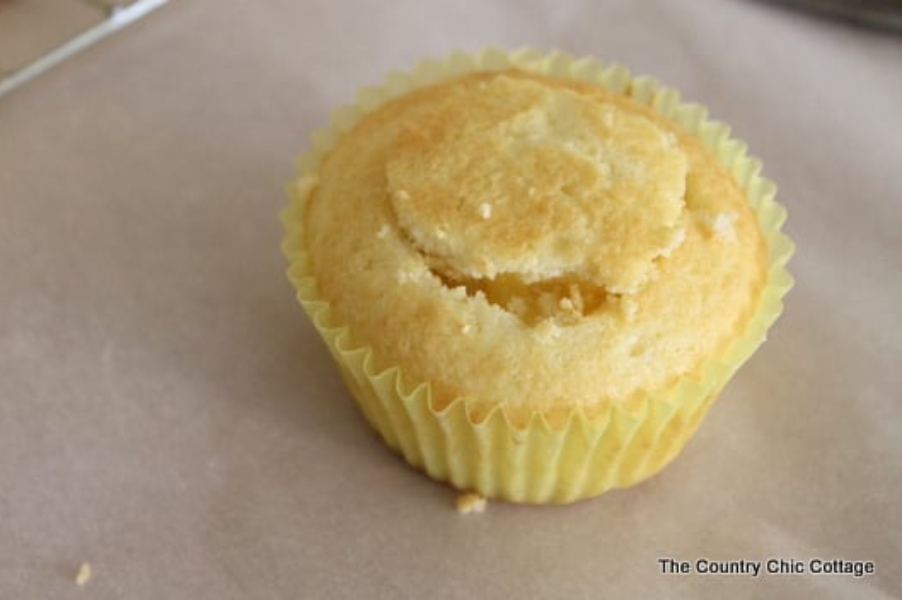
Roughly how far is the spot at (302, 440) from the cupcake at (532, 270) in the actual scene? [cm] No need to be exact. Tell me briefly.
I'd say 5 centimetres.
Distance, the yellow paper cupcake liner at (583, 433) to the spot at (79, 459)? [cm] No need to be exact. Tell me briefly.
Looks like 7 centimetres.
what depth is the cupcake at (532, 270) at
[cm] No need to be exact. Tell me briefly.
Close to 22 centimetres.
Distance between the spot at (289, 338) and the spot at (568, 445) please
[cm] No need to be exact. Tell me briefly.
The distance is about 5 centimetres.
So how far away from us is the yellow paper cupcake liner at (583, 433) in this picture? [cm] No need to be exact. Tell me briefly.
Roughly 22 centimetres from the viewpoint.
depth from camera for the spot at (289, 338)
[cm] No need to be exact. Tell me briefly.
Estimated at 25 centimetres.
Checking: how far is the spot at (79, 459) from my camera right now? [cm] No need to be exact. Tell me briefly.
It's roughly 24 centimetres from the lens.
